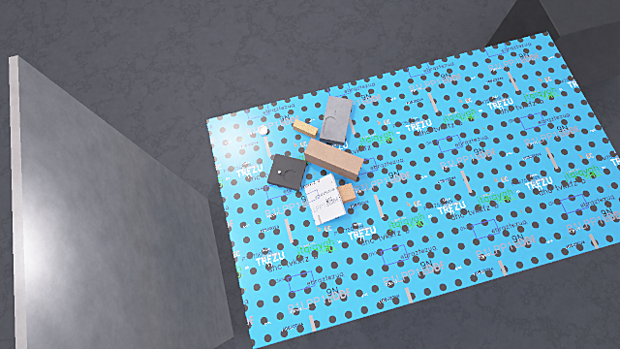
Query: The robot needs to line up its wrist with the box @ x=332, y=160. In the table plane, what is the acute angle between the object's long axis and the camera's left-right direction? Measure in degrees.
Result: About 24 degrees.
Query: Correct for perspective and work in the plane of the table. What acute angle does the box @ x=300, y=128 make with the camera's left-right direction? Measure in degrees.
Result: About 26 degrees.
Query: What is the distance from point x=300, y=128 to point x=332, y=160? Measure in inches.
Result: About 6.7 inches.
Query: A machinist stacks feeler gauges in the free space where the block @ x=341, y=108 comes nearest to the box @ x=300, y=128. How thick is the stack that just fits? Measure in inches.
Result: About 0.4 inches.
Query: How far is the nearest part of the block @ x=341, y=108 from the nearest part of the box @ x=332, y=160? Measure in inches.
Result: About 1.1 inches.
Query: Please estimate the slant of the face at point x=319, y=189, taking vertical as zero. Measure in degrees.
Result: About 57 degrees.
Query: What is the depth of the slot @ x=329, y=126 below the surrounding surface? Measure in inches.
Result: About 0.2 inches.
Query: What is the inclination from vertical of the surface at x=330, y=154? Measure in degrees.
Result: About 90 degrees.
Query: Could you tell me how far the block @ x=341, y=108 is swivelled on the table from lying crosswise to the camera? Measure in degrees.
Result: About 78 degrees.
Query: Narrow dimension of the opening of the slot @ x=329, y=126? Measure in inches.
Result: About 1.5 inches.
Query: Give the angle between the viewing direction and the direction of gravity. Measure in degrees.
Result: About 17 degrees.
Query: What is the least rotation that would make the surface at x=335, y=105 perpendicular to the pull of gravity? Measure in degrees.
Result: About 0 degrees.
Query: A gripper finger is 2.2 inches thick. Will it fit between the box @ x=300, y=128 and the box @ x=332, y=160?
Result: No.
